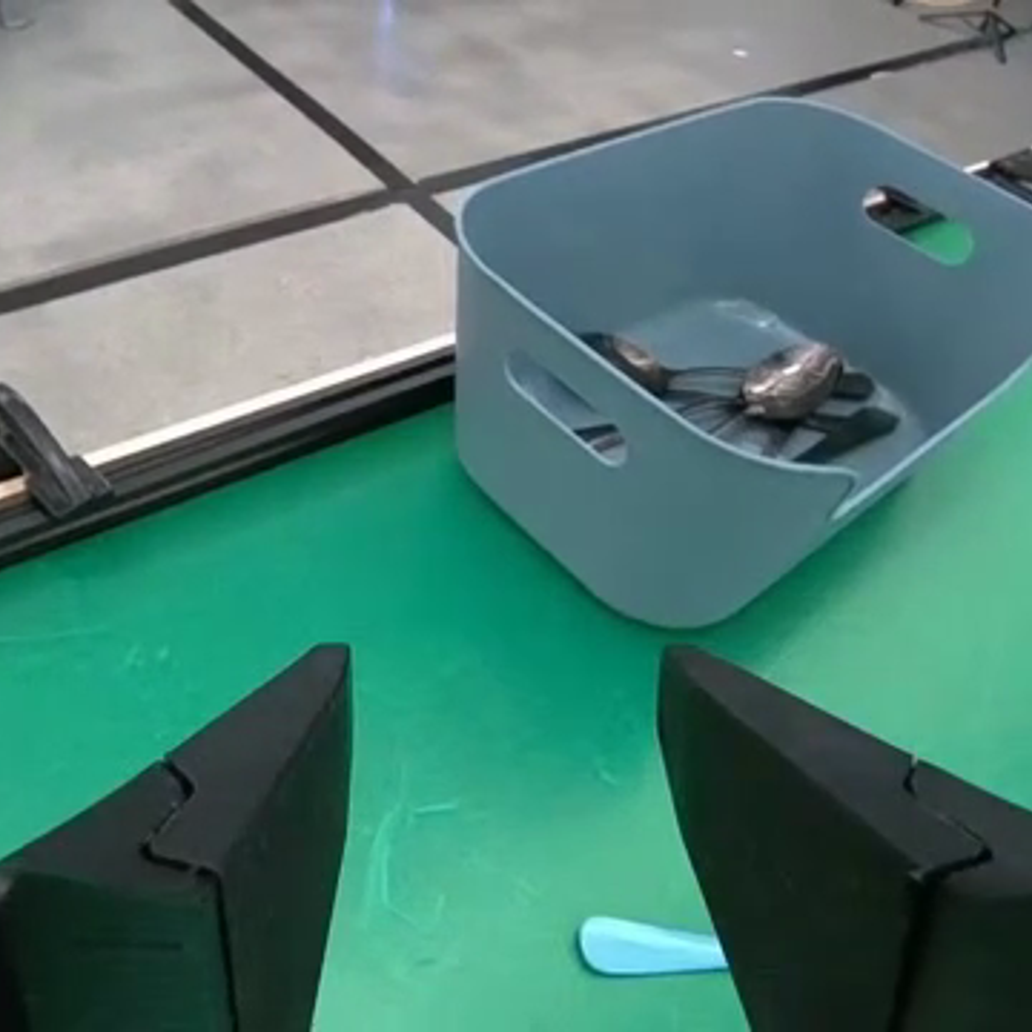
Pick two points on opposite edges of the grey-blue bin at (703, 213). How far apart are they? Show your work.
Real size ≈ 21.7 cm
Edges: (591, 149), (890, 485)
Apparent size = √((890 - 591)² + (485 - 149)²) = 450 px
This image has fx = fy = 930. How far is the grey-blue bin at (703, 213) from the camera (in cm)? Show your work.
Distance = focal length · real size / apparent size = 930 · 21.7 / 450 = 44.8 cm
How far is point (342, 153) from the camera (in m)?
2.240
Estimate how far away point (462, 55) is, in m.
2.700
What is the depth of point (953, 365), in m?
0.453
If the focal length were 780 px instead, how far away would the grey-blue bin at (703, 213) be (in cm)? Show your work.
Distance = focal length · real size / apparent size = 780 · 21.7 / 450 = 37.6 cm
